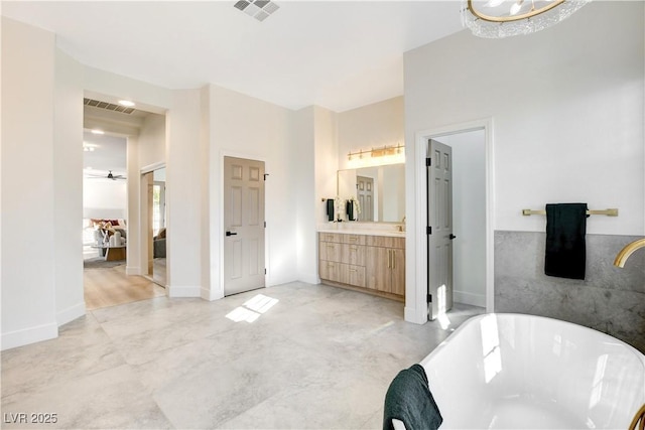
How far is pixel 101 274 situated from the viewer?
6.07 meters

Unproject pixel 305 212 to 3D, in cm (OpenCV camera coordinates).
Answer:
(-30, -4, 536)

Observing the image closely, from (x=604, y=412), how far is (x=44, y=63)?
17.5 ft

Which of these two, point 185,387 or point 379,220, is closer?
point 185,387

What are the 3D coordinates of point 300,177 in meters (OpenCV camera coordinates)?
(-0.40, -0.69, 5.41)

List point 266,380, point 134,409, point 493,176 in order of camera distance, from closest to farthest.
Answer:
point 134,409, point 266,380, point 493,176

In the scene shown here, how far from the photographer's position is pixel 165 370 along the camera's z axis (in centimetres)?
240

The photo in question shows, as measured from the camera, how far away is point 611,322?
2.26 meters

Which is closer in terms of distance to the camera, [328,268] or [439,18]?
[439,18]

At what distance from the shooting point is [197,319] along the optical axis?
353cm

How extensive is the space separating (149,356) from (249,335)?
0.90 meters

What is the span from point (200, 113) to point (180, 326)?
10.1 ft

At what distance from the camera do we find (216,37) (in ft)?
10.3

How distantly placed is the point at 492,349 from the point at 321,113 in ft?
14.6

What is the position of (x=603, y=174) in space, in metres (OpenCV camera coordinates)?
(2.20, -0.32, 2.29)

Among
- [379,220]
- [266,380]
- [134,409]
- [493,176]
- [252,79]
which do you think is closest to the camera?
[134,409]

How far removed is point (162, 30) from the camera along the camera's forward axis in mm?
3010

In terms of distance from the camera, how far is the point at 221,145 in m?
4.39

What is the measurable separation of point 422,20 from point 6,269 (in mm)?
4637

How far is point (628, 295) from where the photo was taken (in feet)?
7.21

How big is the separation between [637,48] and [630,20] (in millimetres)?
226

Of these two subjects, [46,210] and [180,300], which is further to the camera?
[180,300]

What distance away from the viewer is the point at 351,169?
17.7 ft
